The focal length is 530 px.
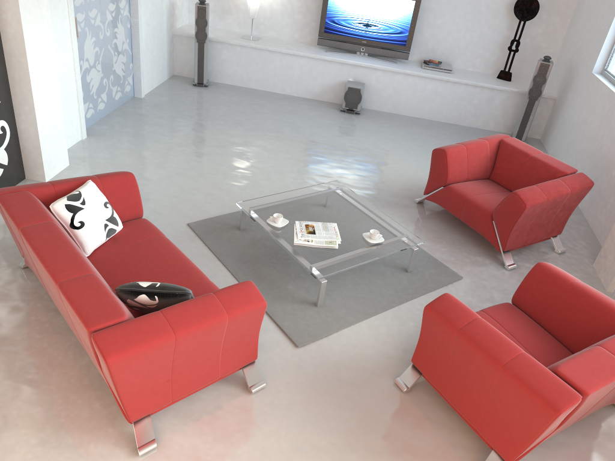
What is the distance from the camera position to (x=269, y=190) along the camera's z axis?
17.5 feet

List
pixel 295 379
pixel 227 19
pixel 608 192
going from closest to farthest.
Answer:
1. pixel 295 379
2. pixel 608 192
3. pixel 227 19

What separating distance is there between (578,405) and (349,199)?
2621mm

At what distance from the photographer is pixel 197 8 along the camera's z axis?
719cm

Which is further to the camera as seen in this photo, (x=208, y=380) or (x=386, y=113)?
(x=386, y=113)

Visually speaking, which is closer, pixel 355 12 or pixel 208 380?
pixel 208 380

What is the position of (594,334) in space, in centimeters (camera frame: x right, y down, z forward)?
(172, 62, 319)

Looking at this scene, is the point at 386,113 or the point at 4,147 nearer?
the point at 4,147

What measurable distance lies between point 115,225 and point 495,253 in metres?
3.29

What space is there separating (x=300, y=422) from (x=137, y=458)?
89 centimetres

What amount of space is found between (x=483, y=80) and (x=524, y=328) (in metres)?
5.11

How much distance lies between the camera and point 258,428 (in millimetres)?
2978

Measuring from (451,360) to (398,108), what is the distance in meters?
5.41

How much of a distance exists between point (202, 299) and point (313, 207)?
6.48 feet

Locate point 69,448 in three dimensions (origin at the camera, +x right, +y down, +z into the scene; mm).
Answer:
(-1223, 1118, 2736)

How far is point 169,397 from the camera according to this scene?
284 cm

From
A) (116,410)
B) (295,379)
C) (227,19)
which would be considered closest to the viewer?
(116,410)

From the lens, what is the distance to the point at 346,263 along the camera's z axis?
3.93 metres

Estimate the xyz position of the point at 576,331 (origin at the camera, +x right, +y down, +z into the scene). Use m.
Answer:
(1.65, 0.62, 3.27)

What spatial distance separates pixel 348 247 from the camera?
13.5 feet

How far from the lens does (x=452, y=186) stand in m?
5.06

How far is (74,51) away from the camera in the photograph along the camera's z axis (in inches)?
209

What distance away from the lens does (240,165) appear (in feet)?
18.8
